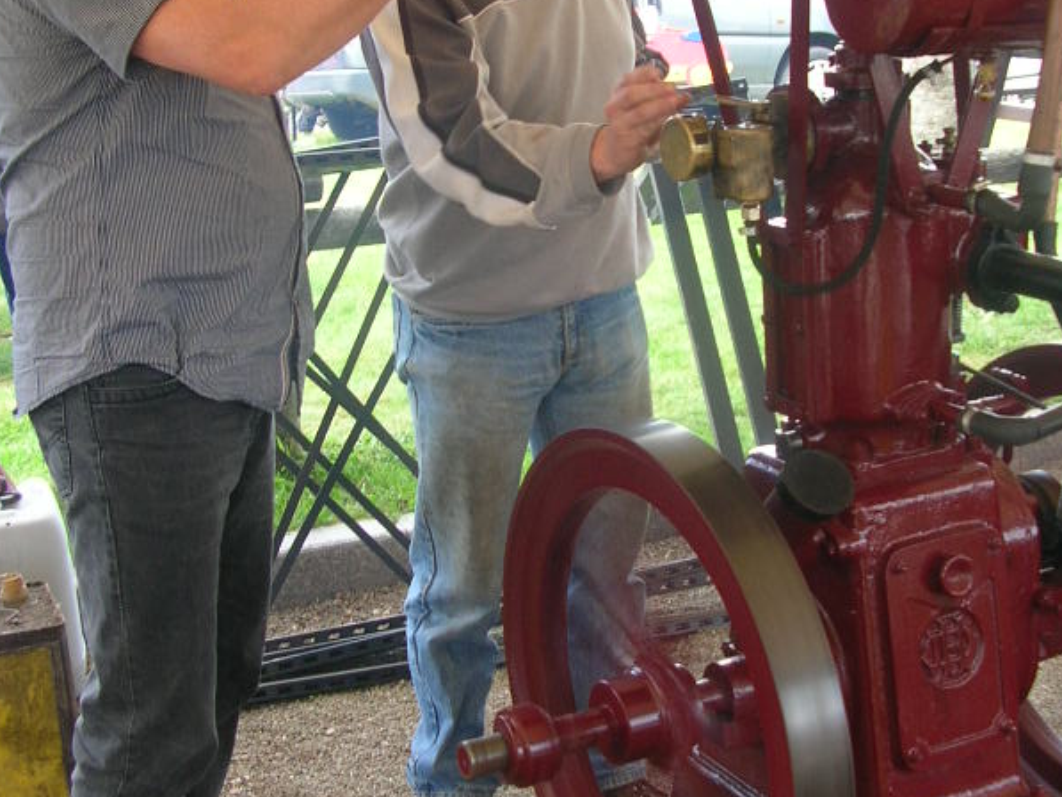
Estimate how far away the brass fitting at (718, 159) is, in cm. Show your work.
Edges: (658, 156), (775, 156)
Actual size ~ 13.2 cm
Size in the image = 775 - 658 = 117 px
Focal length ~ 1840 px
Distance = focal length * actual size / size in the image = 1840 * 13.2 / 117 = 207.6 cm
